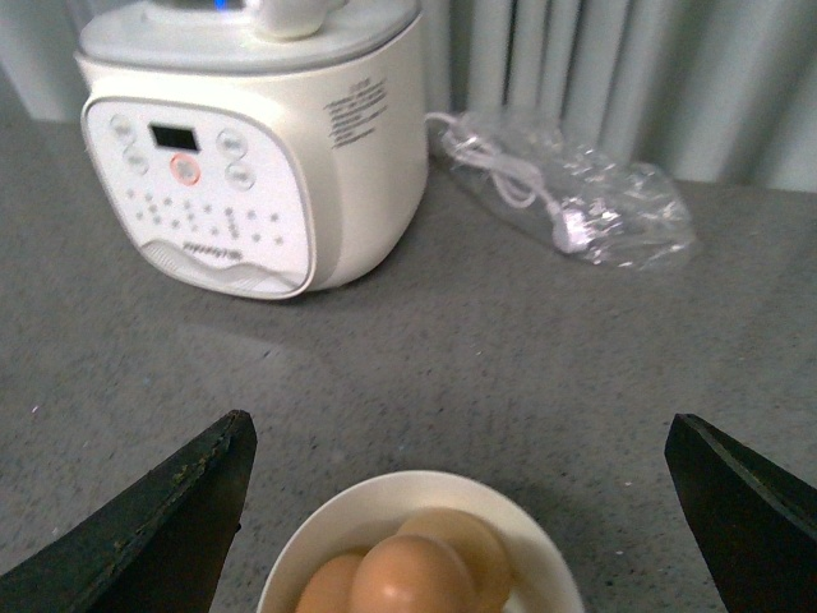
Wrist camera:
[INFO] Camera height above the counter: 10in
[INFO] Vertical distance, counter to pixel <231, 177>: 4in
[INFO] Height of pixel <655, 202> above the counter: 2in
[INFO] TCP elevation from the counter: 6in
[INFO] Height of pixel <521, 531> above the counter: 2in
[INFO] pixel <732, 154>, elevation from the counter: 1in
